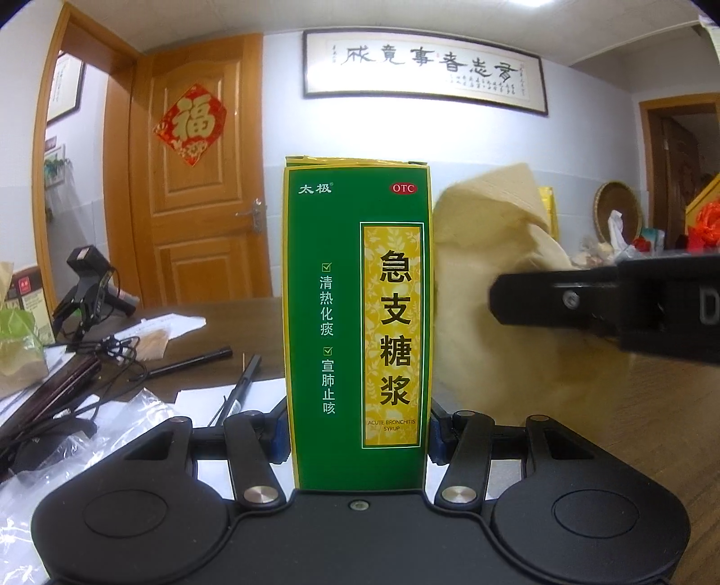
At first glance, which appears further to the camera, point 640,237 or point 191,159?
point 640,237

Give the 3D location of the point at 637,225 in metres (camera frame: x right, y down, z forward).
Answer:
(2.106, -0.697, 1.875)

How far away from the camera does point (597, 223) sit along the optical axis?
6.225 ft

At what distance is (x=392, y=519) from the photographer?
0.183ft

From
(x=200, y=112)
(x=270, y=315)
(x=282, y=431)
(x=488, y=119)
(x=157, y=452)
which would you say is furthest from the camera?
(x=488, y=119)

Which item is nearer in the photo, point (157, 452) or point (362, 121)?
point (157, 452)

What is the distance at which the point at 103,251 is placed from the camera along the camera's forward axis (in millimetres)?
1666

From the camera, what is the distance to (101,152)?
1487 mm

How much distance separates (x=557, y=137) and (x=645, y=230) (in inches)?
40.32

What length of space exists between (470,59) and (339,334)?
89.45 inches

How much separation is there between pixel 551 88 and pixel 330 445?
8.382ft

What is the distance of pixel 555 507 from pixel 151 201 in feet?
6.669

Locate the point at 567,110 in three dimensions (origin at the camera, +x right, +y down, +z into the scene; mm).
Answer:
(1410, -1421, 1681)

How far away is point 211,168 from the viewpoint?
1539mm

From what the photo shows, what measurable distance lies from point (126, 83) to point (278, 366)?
2.161 metres

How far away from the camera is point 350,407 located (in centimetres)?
10.9

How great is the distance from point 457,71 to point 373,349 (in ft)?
7.195

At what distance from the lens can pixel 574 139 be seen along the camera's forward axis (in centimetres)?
174.8

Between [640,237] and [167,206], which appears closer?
[167,206]

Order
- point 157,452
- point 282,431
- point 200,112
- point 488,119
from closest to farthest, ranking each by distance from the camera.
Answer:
point 157,452 → point 282,431 → point 200,112 → point 488,119

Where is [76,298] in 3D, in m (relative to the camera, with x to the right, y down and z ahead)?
(-0.511, -0.032, 0.441)

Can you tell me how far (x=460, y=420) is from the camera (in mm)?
104

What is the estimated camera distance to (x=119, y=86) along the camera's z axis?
126.3cm
